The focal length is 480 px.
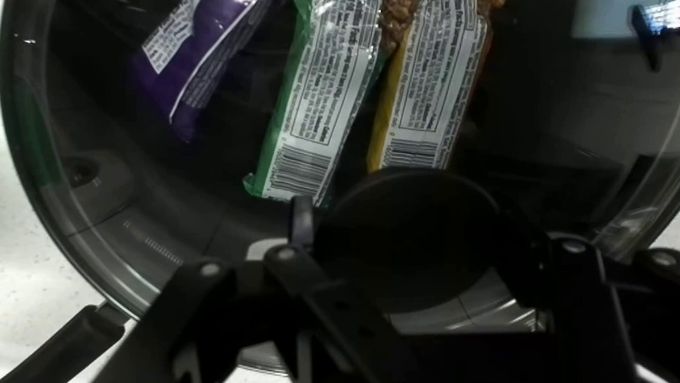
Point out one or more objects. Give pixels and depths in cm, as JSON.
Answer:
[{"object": "knob", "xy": [406, 234], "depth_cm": 15.0}]

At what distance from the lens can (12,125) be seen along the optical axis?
17.5cm

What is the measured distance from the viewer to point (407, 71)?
0.221 meters

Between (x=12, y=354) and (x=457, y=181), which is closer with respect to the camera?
(x=457, y=181)

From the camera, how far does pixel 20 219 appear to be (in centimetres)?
29.1

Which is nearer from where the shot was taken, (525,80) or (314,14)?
(314,14)

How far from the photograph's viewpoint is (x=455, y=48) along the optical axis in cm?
21.5

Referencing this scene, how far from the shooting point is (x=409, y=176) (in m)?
0.143

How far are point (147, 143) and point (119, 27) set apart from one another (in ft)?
0.202

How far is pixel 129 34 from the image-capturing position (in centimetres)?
21.8

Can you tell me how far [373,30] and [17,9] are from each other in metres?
0.135

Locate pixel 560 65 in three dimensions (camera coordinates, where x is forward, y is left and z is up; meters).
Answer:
(0.248, -0.111, 0.064)

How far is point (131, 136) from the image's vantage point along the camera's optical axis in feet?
0.805

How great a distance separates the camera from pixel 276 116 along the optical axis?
231 mm

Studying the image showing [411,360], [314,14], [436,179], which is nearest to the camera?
[411,360]

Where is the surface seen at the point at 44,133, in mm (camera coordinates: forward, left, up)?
(186, 118, 23)

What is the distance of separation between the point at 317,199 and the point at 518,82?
0.121 meters

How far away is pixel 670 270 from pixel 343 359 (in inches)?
3.25
